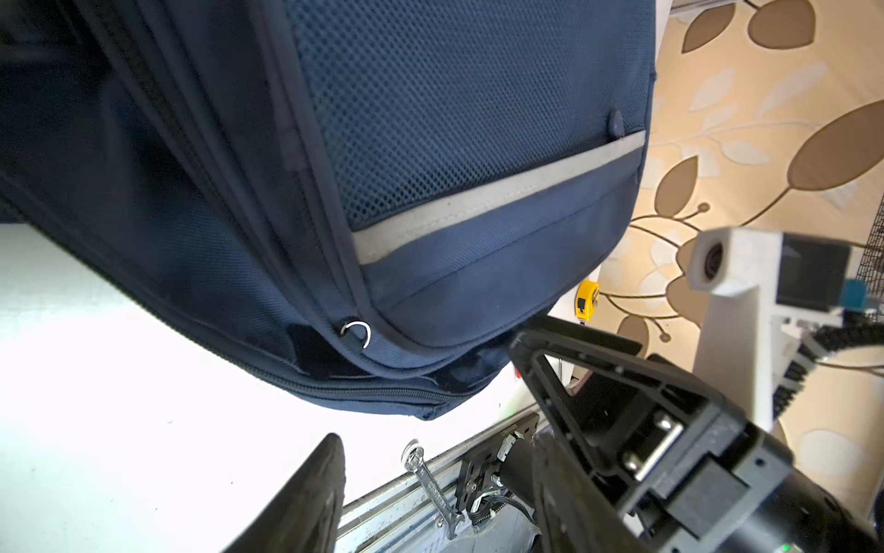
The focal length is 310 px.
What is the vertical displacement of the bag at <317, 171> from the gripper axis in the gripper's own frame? Up by 7.5 cm
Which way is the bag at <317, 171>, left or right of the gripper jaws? Left
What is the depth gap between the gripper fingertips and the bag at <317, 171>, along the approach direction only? About 2.2 cm
